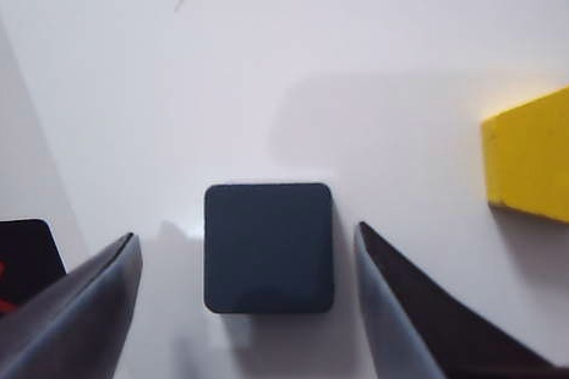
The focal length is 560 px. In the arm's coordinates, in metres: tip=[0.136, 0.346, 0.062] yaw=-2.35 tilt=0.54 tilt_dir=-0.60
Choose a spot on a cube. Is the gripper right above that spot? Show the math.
Cube: at (268, 247)
Going straight down, the gripper lands at: (245, 243)
Offset right in the picture ≈ 0.006 m
Offset up in the picture ≈ -0.001 m
Picture right, in the arm's axes = (cos(yaw), sin(yaw)) = (cos(-2.35), sin(-2.35)) = (-0.703, -0.711)
Picture up, in the arm's axes = (-sin(yaw), cos(yaw)) = (0.711, -0.703)
Move = offset right × picture right + offset up × picture up = 0.006 × (-0.703, -0.711) + (-0.001) × (0.711, -0.703) = (-0.005, -0.004) m
New position = tip + move = (0.136, 0.346) + (-0.005, -0.004) = (0.131, 0.342) m
Distance to move = √((-0.005)² + (-0.004)²) = 0.006 m
Lined up (within 0.02 m)? 0.006 < 0.02, so yes
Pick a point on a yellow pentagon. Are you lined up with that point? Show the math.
Yellow pentagon: at (559, 155)
Going straight down, the gripper lands at: (245, 243)
Offset right in the picture ≈ 0.074 m
Offset up in the picture ≈ 0.027 m
Picture right, in the arm's axes = (cos(yaw), sin(yaw)) = (cos(-2.35), sin(-2.35)) = (-0.703, -0.711)
Picture up, in the arm's axes = (-sin(yaw), cos(yaw)) = (0.711, -0.703)
Move = offset right × picture right + offset up × picture up = 0.074 × (-0.703, -0.711) + 0.027 × (0.711, -0.703) = (-0.033, -0.072) m
New position = tip + move = (0.136, 0.346) + (-0.033, -0.072) = (0.103, 0.274) m
Distance to move = √((-0.033)² + (-0.072)²) = 0.079 m
Lined up (within 0.02 m)? 0.079 ≥ 0.02, so no
